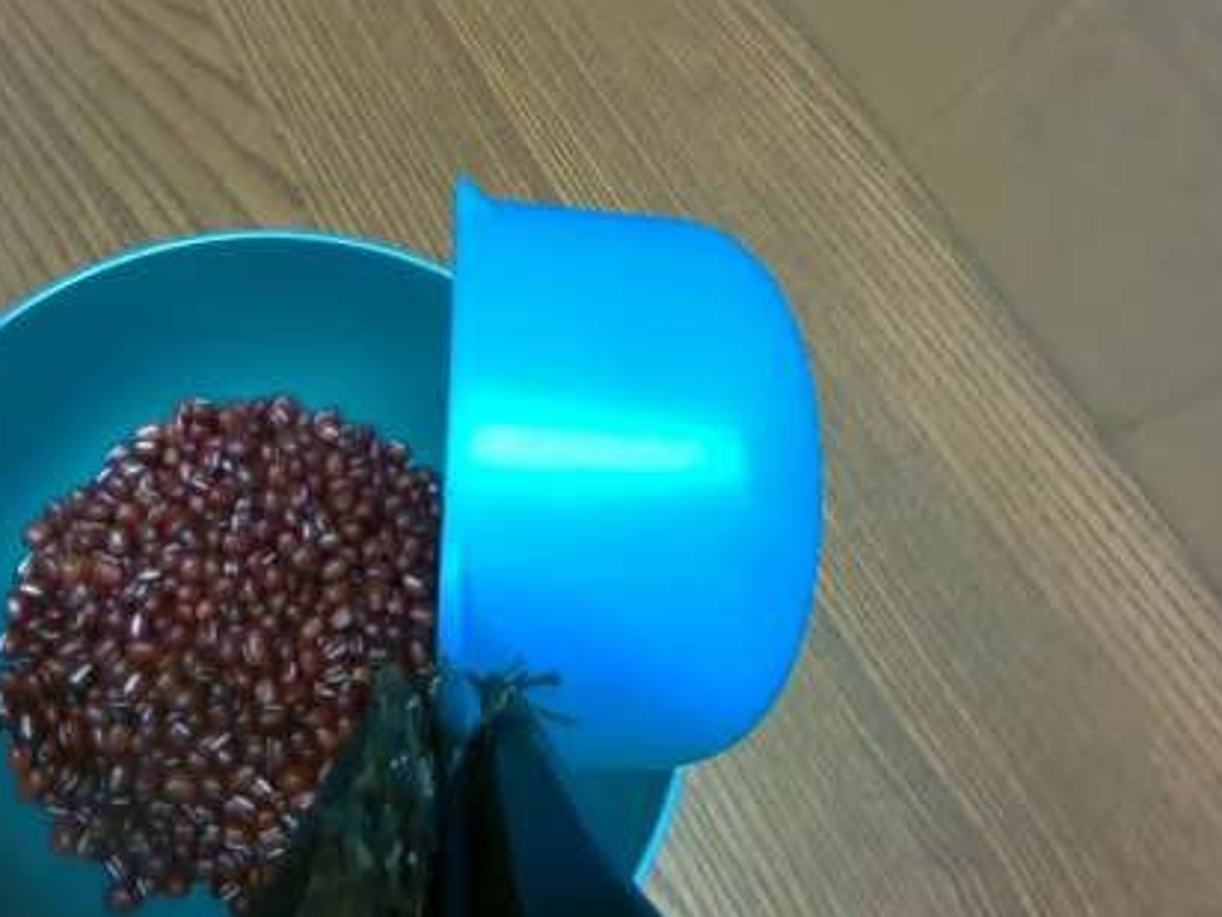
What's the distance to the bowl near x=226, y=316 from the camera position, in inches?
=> approximately 9.2 inches
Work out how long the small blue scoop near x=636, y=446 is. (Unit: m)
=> approximately 0.070 metres
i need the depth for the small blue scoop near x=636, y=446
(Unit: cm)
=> approximately 10.6 centimetres
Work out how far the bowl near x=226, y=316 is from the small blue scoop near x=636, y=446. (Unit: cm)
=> approximately 15.0 centimetres
